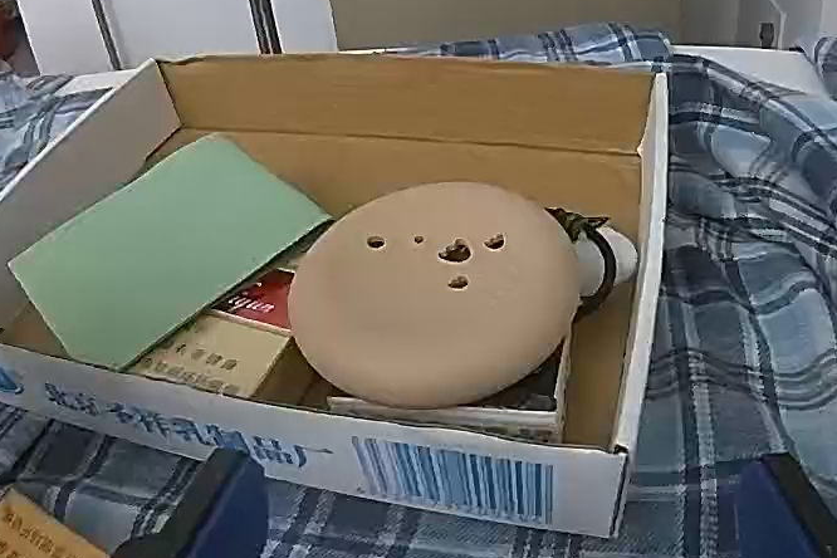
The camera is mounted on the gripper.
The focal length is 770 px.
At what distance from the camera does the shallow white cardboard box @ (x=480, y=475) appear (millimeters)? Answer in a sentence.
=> Relative to the camera, the shallow white cardboard box @ (x=480, y=475) sits at a depth of 180 mm.
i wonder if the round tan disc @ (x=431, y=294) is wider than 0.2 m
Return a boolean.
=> false
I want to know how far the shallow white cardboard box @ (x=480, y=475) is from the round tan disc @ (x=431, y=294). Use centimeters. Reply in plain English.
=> Straight-line distance, the shallow white cardboard box @ (x=480, y=475) to the round tan disc @ (x=431, y=294): 5.3 cm.
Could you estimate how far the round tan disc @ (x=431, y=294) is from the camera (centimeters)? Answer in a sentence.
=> From the lens, the round tan disc @ (x=431, y=294) is about 21.0 cm away.
